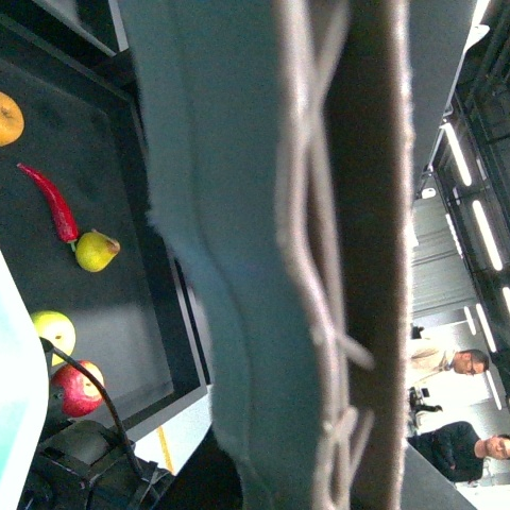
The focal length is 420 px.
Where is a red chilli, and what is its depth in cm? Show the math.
Position in the image: (63, 216)
Endpoints: (32, 166), (74, 240)
Apparent span = sqrt((74 - 32)**2 + (240 - 166)**2) = 85 px
Physical span ~ 13.6 cm
Depth = focal length * physical span / apparent span = 420 * 13.6 / 85 = 67.2 cm
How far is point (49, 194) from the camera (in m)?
0.70
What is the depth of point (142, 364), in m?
0.83
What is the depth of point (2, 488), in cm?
17.8
